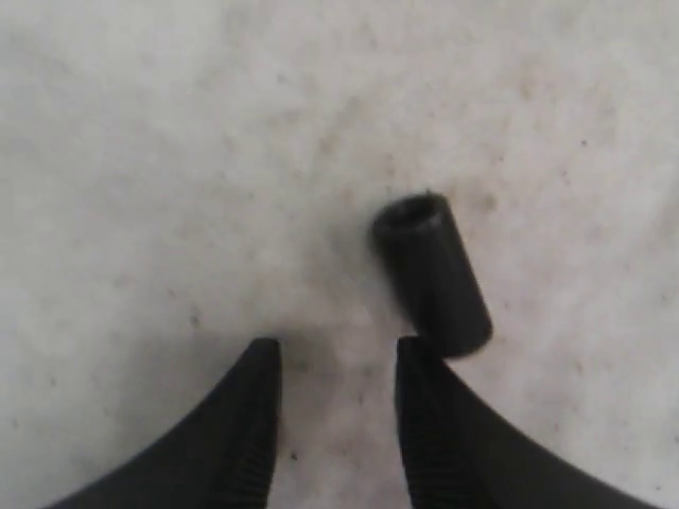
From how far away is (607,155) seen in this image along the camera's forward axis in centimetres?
13.5

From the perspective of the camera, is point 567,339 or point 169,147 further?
point 567,339

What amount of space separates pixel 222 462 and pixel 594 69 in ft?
0.391

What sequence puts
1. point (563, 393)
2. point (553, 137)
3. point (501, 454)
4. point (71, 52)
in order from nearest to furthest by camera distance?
point (501, 454) < point (71, 52) < point (553, 137) < point (563, 393)

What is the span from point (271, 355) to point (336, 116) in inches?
2.09

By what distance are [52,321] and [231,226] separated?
43 mm

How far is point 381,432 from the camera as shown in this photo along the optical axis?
0.141 metres

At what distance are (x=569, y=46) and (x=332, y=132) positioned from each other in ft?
0.198

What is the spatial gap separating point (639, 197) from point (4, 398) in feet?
0.532

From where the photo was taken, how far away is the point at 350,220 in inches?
4.82

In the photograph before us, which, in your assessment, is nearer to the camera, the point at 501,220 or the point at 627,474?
the point at 501,220

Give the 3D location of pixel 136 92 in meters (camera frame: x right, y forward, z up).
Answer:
(-0.041, 0.104, 0.027)

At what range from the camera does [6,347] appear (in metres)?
0.111

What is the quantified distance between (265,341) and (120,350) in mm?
34

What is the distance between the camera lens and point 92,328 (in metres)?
0.114

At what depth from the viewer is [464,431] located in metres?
0.079

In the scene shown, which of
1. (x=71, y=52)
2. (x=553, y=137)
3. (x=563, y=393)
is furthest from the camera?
(x=563, y=393)

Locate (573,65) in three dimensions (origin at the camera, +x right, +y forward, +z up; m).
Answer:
(0.056, 0.126, 0.040)

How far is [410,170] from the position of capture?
123mm

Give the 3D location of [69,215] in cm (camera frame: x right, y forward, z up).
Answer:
(-5.6, 10.7, 0.3)

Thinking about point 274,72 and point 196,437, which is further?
point 274,72

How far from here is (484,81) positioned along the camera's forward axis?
0.121m

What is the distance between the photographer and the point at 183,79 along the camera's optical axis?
10.5 centimetres
